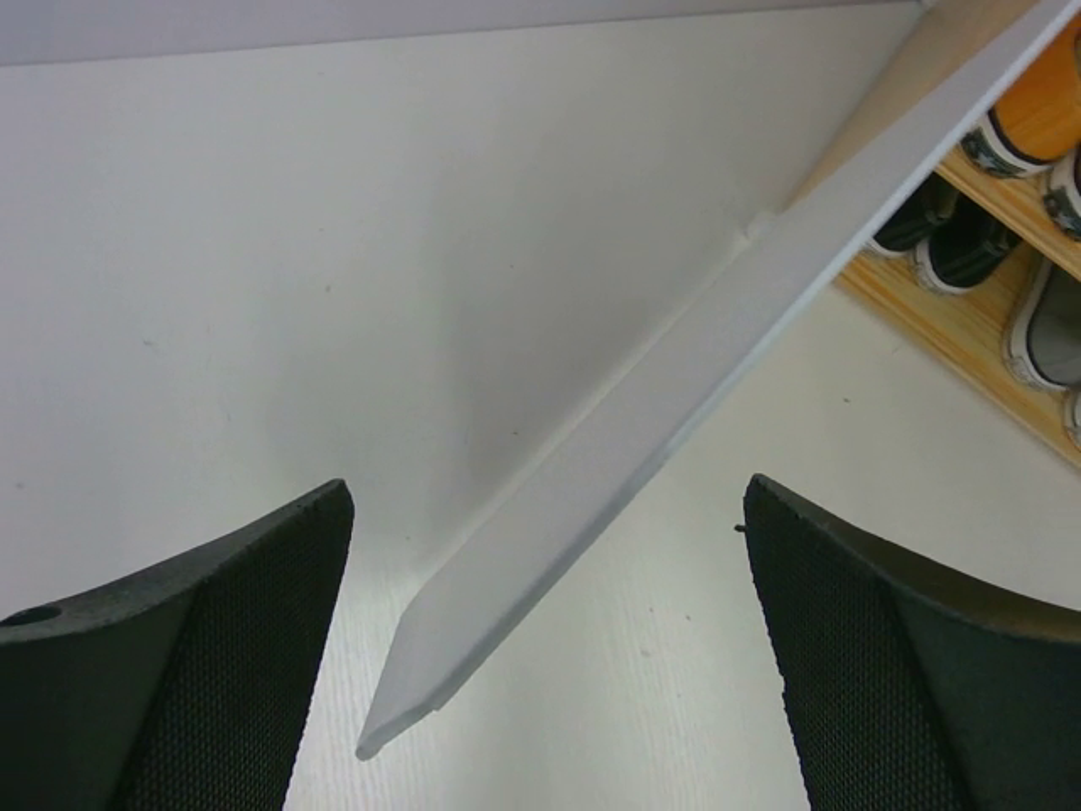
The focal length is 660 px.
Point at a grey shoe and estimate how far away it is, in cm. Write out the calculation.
Position in the image: (1041, 345)
Endpoints: (1042, 264), (1042, 389)
Size in pixels = 389 − 264 = 125 px
Physical size ≈ 10.6 cm
Depth = focal length × physical size / size in pixels = 660 × 10.6 / 125 = 56.0 cm
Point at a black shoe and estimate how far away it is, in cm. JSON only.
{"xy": [970, 245], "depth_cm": 49.1}
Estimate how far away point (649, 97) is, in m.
0.555
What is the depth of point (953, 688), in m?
0.071
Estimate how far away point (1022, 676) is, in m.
0.060
